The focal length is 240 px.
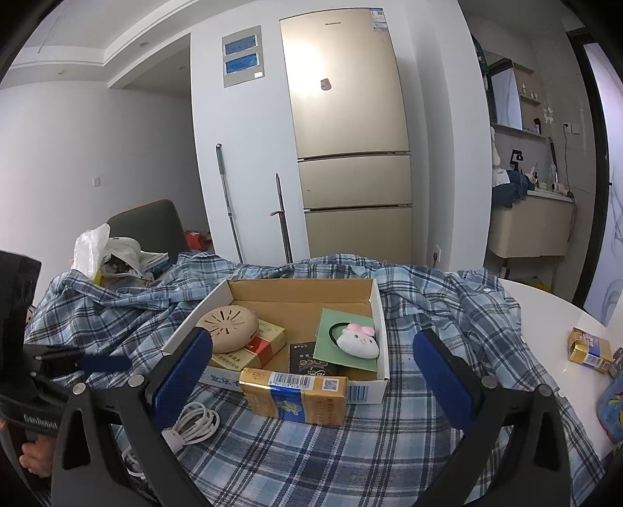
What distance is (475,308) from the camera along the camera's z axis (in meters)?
0.239

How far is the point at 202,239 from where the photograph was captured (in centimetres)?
295.7

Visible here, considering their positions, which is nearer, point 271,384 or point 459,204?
point 271,384

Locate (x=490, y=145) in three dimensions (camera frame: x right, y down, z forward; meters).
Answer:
(0.929, -0.594, 0.872)

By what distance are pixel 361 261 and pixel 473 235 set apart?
41.75 inches

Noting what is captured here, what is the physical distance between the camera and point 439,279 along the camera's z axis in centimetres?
32.7

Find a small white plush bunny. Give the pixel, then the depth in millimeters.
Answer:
[358,339], 226 millimeters

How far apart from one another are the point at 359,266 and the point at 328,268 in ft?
0.177

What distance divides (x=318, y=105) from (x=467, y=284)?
3.225 ft

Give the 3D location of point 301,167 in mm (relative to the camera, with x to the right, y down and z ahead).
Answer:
(-40, -432, 1061)

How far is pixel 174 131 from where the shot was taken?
2628mm

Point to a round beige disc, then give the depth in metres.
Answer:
(230,327), 0.261 metres

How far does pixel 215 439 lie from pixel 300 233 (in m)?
1.608

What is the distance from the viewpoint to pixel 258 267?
493mm

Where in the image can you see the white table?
(545, 312)

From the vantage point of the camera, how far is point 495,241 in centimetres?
111.9

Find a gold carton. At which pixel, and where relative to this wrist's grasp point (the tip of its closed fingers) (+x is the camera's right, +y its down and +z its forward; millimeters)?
[296,396], offset (-12, 67, 34)

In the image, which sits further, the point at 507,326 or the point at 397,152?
the point at 397,152

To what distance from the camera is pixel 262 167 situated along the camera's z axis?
1.581m

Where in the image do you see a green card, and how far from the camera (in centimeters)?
[329,355], 23.4 centimeters

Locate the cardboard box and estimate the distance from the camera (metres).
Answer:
(384, 351), 0.206 metres

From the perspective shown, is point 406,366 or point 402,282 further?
point 402,282

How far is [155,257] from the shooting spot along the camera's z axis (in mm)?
550
